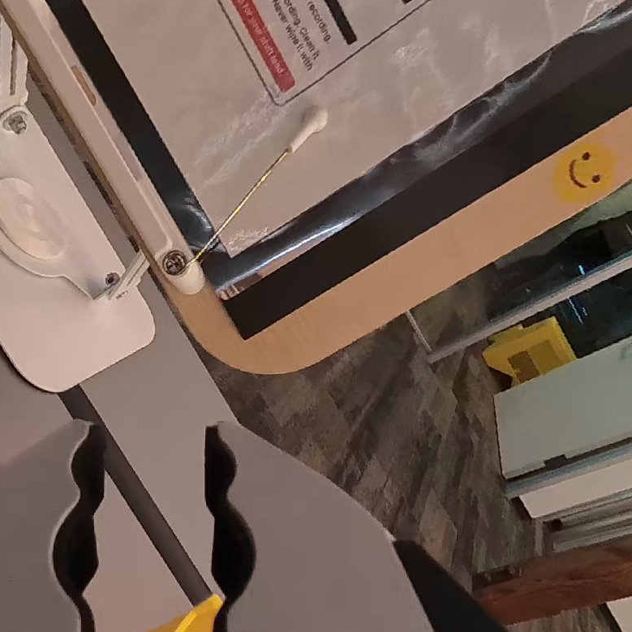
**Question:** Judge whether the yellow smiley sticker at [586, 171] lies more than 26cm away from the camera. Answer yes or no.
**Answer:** Yes.

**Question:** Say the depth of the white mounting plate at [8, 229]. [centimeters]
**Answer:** Approximately 41.6cm.

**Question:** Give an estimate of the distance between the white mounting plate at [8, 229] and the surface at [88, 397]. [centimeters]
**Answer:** Approximately 12.1cm.

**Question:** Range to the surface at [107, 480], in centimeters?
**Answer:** Approximately 39.5cm.

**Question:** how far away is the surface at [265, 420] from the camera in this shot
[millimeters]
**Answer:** Approximately 2108mm.

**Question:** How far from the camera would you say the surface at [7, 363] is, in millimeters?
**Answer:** Approximately 372mm.

